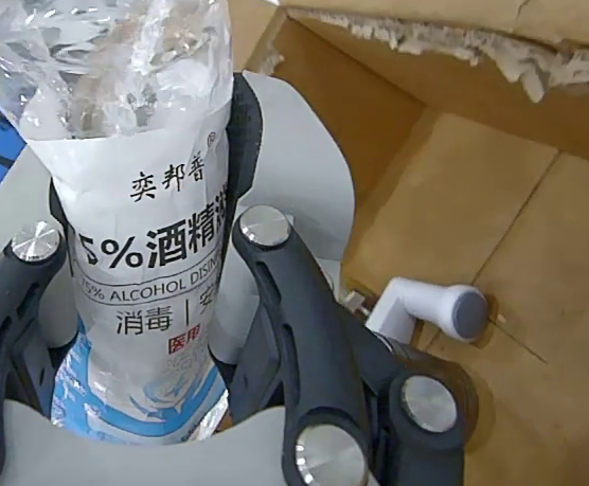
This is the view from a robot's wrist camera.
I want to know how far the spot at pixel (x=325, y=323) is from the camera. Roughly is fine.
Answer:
8 cm
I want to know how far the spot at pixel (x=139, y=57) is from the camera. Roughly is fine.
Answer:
8 cm
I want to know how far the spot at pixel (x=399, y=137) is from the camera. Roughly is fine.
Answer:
44 cm
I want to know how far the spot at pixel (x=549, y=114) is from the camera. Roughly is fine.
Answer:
28 cm
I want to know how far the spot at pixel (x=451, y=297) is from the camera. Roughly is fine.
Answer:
34 cm
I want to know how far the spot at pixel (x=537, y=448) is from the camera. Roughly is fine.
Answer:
31 cm
